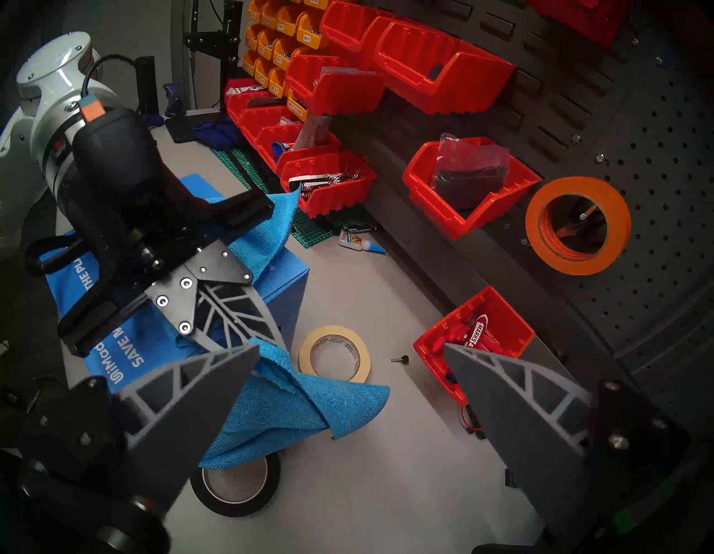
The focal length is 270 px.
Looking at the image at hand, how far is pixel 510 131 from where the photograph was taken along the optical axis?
13.48 inches

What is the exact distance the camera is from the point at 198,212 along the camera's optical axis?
14.6 cm

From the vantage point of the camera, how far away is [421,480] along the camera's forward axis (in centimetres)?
36.4

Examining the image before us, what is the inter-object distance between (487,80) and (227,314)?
37.1cm

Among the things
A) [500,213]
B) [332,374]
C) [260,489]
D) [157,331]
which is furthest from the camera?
[332,374]

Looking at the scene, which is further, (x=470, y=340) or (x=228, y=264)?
(x=470, y=340)

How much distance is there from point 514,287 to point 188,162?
792mm

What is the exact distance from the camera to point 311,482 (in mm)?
331

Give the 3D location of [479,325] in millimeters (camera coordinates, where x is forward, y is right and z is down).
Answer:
(375, 181, 72)

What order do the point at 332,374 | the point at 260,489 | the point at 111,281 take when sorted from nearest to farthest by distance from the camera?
the point at 111,281
the point at 260,489
the point at 332,374

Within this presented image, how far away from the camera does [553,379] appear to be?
0.221 feet

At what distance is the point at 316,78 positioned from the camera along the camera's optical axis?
0.465 meters

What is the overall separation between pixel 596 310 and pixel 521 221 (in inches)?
6.41

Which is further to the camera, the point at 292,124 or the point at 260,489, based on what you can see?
the point at 292,124

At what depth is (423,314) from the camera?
0.557m

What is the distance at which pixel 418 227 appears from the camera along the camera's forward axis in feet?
1.659

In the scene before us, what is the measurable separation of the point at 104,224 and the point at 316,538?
406mm

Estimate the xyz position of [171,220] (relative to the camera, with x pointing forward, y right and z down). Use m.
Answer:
(0.135, -0.096, -0.029)

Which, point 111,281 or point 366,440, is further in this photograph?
point 366,440

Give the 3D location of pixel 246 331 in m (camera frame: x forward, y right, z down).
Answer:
(0.147, -0.059, 0.031)

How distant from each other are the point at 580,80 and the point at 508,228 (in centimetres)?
22.2

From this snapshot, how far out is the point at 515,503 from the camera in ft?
1.185

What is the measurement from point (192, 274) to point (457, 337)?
30.7cm
